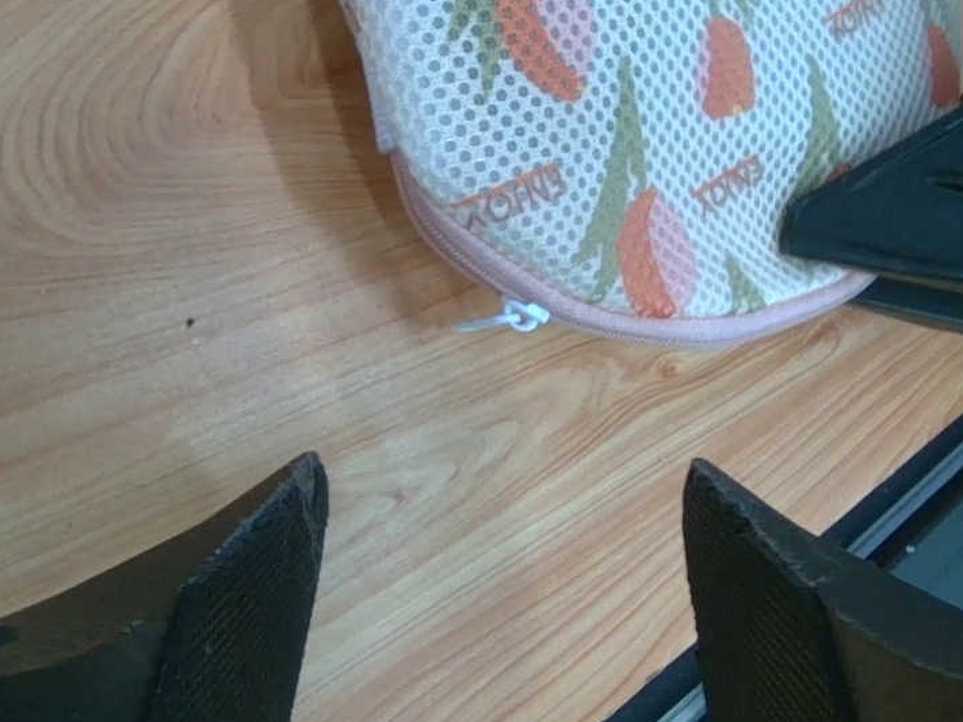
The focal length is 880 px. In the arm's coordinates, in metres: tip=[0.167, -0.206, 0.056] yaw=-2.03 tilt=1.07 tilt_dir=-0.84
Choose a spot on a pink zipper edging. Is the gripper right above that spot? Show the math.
Pink zipper edging: pixel (702, 333)
Spot straight below the gripper: (370, 468)
Gap right in the picture ≈ 0.061 m
Gap up in the picture ≈ 0.030 m
Picture right, in the arm's axes = (cos(yaw), sin(yaw)) = (cos(-2.03), sin(-2.03)) = (-0.443, -0.896)
Picture up, in the arm's axes = (-sin(yaw), cos(yaw)) = (0.896, -0.443)
Move = gap right × picture right + gap up × picture up = 0.061 × (-0.443, -0.896) + 0.030 × (0.896, -0.443) = (0.000, -0.068) m
Target = tip + move = (0.167, -0.206) + (0.000, -0.068) = (0.167, -0.274) m
Length of the move = √(0.000² + (-0.068)²) = 0.068 m
Lined up (within 0.02 m)? 0.068 ≥ 0.02, so no
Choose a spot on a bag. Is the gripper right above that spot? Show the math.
Bag: pixel (660, 38)
Spot straight below the gripper: (370, 468)
Gap right in the picture ≈ 0.041 m
Gap up in the picture ≈ 0.089 m
Picture right, in the arm's axes = (cos(yaw), sin(yaw)) = (cos(-2.03), sin(-2.03)) = (-0.443, -0.896)
Picture up, in the arm's axes = (-sin(yaw), cos(yaw)) = (0.896, -0.443)
Move = gap right × picture right + gap up × picture up = 0.041 × (-0.443, -0.896) + 0.089 × (0.896, -0.443) = (0.062, -0.076) m
Target = tip + move = (0.167, -0.206) + (0.062, -0.076) = (0.229, -0.282) m
Length of the move = √(0.062² + (-0.076)²) = 0.098 m
Lined up (within 0.02 m)? 0.098 ≥ 0.02, so no
